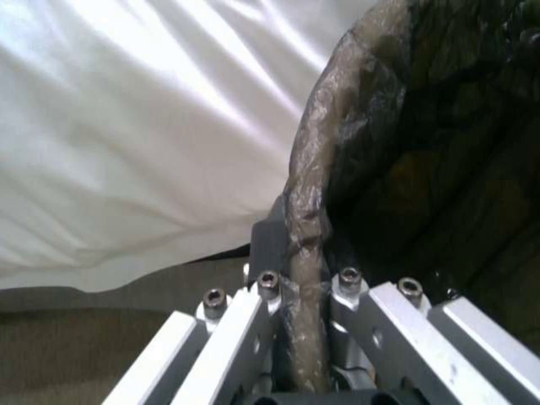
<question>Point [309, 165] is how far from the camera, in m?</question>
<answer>0.112 m</answer>
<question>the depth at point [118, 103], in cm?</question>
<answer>20.7 cm</answer>
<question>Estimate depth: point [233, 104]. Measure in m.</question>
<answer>0.216 m</answer>
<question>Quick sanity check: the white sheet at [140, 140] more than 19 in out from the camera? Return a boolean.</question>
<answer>False</answer>
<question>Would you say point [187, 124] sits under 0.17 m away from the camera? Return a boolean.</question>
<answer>False</answer>
